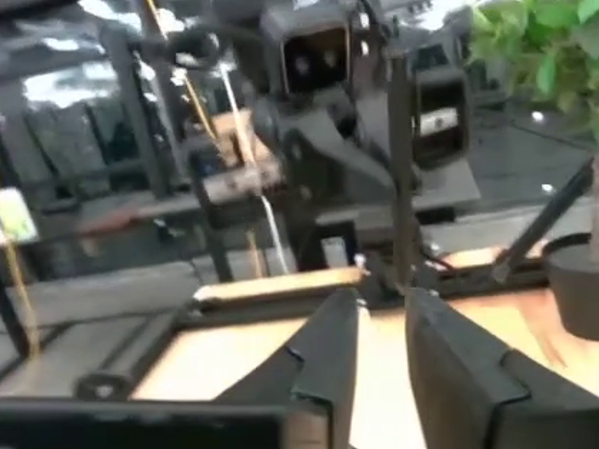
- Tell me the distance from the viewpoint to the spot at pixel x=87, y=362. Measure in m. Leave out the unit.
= 2.688
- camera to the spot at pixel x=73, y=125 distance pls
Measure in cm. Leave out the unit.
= 366.3
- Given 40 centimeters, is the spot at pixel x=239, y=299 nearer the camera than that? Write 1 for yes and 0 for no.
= 0
